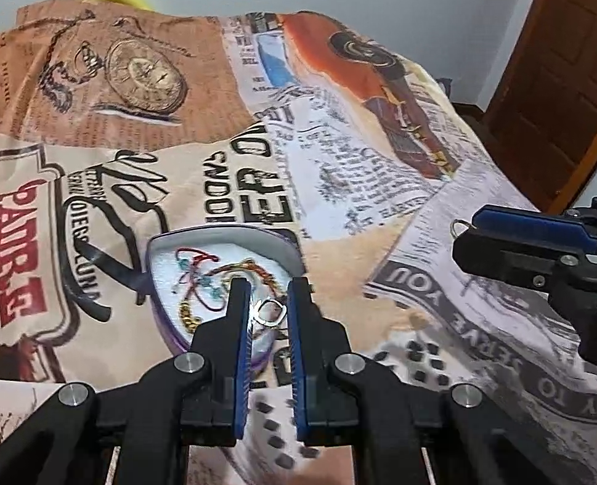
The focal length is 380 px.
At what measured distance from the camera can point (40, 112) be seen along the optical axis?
1.180 feet

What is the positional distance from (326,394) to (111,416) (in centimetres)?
4.6

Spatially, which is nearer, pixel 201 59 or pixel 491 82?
pixel 201 59

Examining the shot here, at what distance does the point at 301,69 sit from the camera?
2.086 feet

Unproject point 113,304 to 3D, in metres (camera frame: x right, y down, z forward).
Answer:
(-0.119, 0.043, 0.223)

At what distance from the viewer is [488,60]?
6.125ft

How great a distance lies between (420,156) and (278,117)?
18.8cm

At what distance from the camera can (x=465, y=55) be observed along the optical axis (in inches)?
70.04

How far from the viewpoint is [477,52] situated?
1785 millimetres

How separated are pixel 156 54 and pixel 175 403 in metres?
0.56

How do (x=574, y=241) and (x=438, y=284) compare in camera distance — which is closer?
(x=574, y=241)

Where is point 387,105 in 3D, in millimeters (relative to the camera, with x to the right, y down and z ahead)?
(148, -220, 577)

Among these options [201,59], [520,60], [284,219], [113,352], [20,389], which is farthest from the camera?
[520,60]

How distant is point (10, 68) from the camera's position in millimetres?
352

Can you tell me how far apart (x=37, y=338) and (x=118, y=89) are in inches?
14.31

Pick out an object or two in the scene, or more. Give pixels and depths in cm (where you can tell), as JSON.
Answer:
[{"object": "small silver ring", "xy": [270, 311]}, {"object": "heart-shaped purple box", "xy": [173, 336], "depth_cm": 20.2}]

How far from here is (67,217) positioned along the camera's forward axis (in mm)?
234

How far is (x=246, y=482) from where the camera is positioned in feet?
0.55
